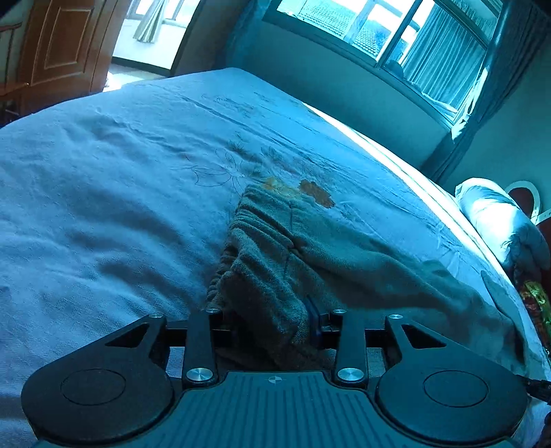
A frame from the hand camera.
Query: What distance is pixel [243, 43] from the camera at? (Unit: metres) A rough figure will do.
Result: approximately 1.18 m
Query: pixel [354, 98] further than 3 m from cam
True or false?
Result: false
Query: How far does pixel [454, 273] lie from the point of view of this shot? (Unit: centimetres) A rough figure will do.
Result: approximately 40 cm
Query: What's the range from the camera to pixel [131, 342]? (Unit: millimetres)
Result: approximately 78 mm
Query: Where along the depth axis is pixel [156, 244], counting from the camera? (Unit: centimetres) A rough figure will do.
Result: approximately 17 cm
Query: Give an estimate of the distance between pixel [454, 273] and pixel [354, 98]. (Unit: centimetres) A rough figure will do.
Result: approximately 145 cm
